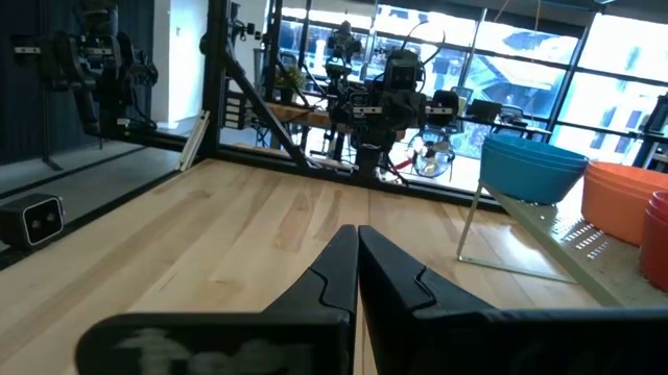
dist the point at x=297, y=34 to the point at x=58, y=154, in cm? Around 285 centimeters
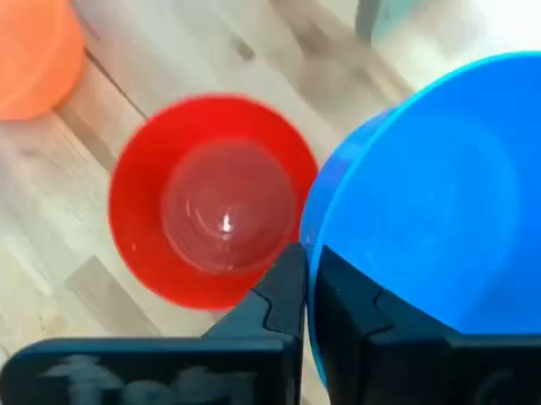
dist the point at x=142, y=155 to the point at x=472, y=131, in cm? Around 17 centimeters
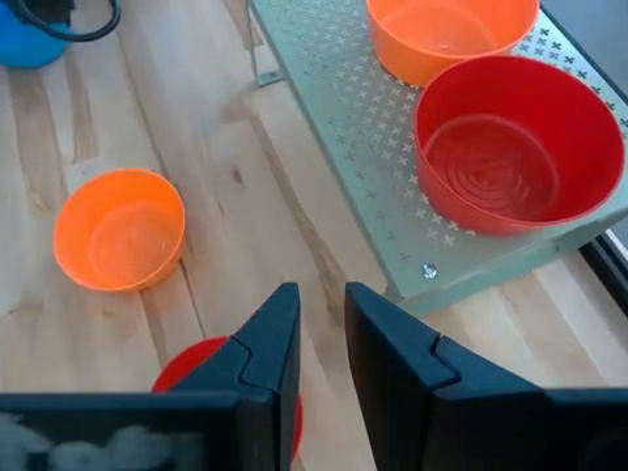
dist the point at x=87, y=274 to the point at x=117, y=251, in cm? Around 4 centimeters
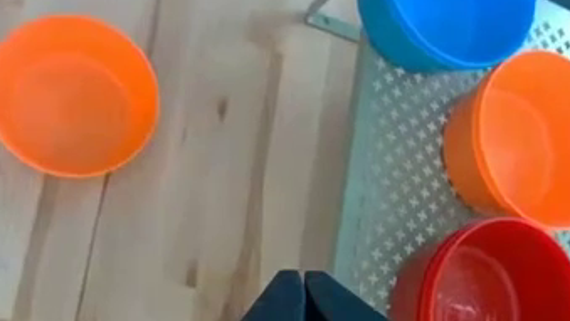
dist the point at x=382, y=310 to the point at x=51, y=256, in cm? Around 25 centimeters
